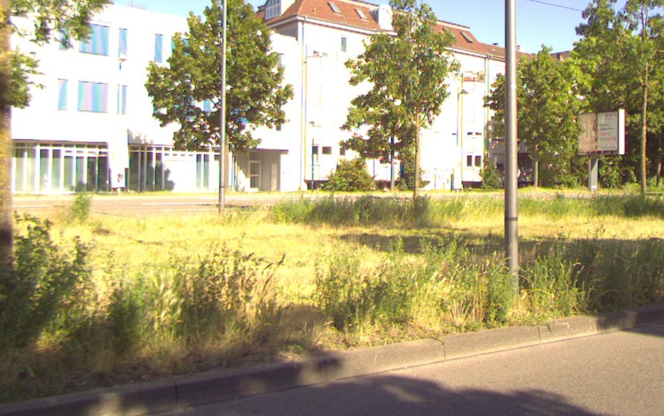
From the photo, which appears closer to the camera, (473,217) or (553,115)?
(473,217)

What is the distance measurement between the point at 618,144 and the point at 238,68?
25.1m

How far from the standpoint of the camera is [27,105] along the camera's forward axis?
35.8 metres

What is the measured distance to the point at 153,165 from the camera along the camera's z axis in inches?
1600

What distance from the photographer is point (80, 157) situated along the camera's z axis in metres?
38.0

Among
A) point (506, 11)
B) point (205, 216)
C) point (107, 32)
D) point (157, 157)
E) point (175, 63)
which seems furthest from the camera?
point (157, 157)

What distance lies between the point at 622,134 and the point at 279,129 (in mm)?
25287

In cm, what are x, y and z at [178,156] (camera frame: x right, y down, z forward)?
(-992, -328, 4173)

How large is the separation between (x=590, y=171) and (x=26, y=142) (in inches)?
1393

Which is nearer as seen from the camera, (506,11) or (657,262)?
(506,11)

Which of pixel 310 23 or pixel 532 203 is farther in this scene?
pixel 310 23

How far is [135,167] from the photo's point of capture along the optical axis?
40.2 metres

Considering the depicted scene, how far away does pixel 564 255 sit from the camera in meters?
6.21

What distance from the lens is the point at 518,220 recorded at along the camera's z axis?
1540cm

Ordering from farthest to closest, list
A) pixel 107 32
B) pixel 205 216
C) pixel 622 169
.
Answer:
1. pixel 622 169
2. pixel 107 32
3. pixel 205 216

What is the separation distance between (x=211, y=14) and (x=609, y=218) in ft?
70.1

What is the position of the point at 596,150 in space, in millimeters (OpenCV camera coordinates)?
(19016, -3929, 43833)

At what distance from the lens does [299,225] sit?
13587 mm

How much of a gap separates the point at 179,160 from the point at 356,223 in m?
29.8

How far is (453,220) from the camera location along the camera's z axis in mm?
15307

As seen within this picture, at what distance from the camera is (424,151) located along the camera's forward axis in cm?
5514

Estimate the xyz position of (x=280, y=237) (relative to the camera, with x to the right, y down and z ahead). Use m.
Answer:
(-0.85, 0.46, 10.79)

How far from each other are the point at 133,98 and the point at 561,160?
97.1 feet
